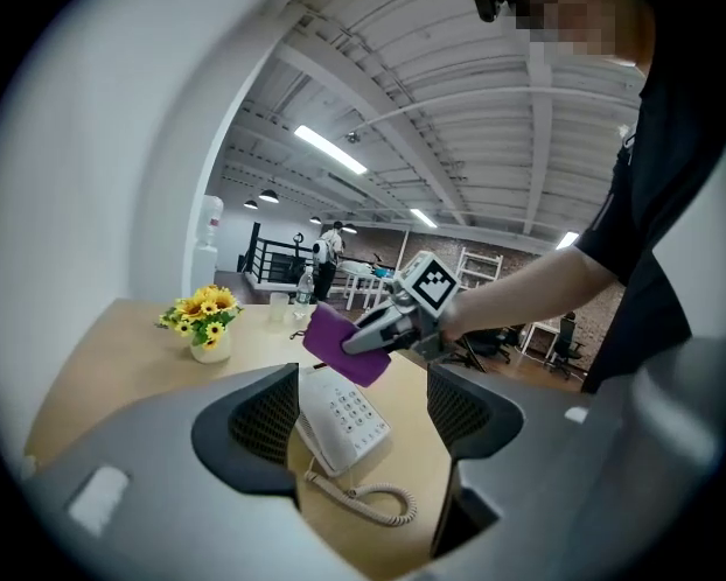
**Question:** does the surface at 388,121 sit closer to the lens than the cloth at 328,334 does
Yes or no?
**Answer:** no

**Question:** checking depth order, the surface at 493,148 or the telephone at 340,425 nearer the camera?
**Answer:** telephone at 340,425

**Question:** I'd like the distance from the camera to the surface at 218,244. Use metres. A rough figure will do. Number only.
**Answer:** 4.16

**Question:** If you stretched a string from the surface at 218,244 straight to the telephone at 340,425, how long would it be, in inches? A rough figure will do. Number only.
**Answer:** 231

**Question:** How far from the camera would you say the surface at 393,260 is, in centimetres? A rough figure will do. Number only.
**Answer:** 537

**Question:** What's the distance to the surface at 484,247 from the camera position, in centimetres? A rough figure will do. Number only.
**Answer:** 395

